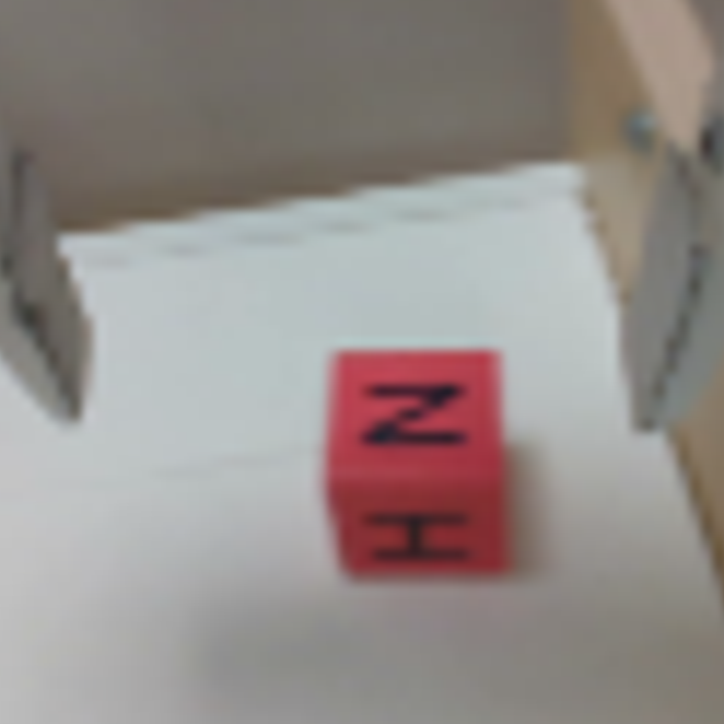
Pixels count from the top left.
Q: Is the camera more than 0.3 metres away from point (145, 683)? True or false?
A: false
Q: Which is farther out, point (379, 601) or point (134, 274)?
A: point (134, 274)
Q: i need the depth for point (29, 414)
A: 0.287 metres
Q: Compute the depth of point (99, 507) in camera coordinates.
A: 0.268 metres
Q: Checking: how far is point (344, 321) from my camera right now?
A: 0.296 metres
